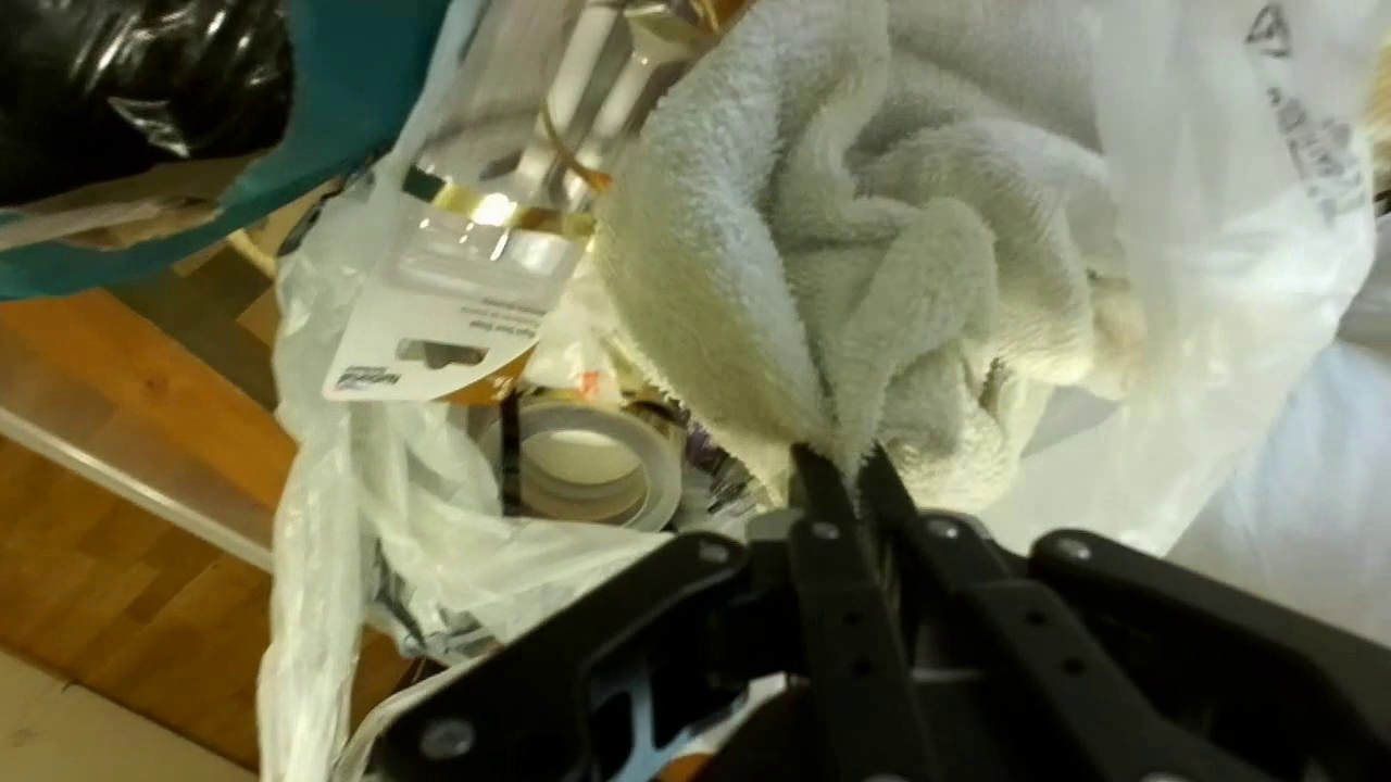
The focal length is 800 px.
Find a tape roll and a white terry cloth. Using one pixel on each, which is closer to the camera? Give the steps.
Tape roll: at (601, 452), depth ~ 30.2 cm
White terry cloth: at (856, 248), depth ~ 16.2 cm
Compare the depths: 16.2 < 30.2
Closer: white terry cloth
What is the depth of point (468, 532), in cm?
28.1
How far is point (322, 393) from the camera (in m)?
0.238
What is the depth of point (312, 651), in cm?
24.9
